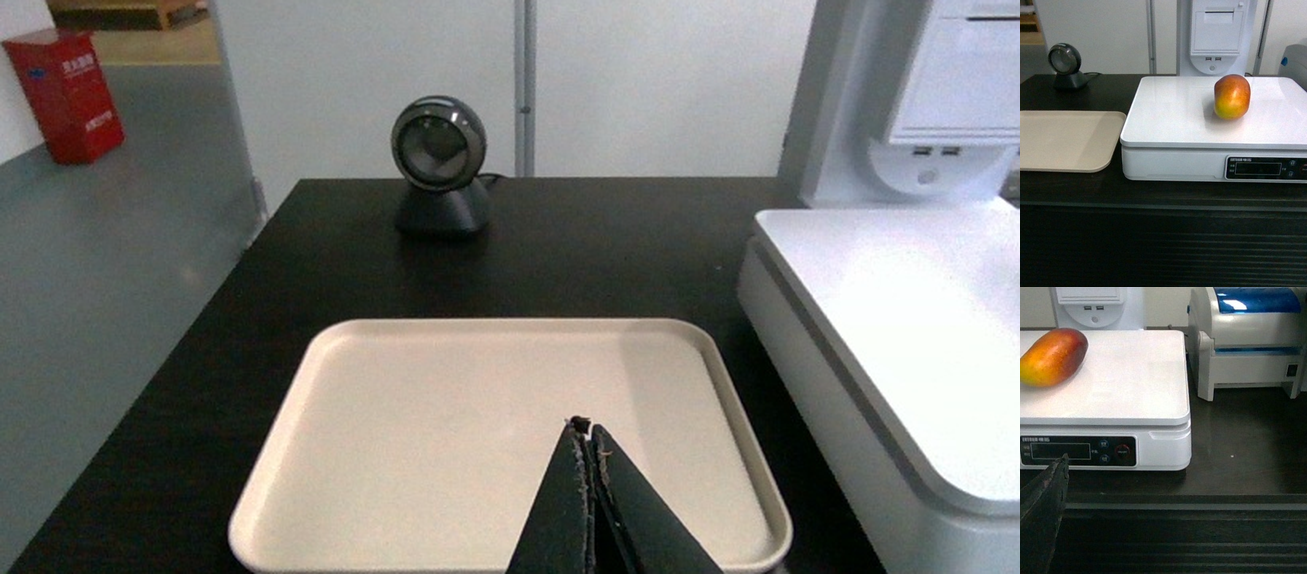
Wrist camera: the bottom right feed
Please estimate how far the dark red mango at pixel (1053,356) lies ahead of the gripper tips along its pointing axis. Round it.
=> 11 inches
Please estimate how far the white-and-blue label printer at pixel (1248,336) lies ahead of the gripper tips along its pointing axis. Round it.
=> 15 inches
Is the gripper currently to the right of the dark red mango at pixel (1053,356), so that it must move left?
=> yes
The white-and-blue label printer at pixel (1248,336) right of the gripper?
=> yes
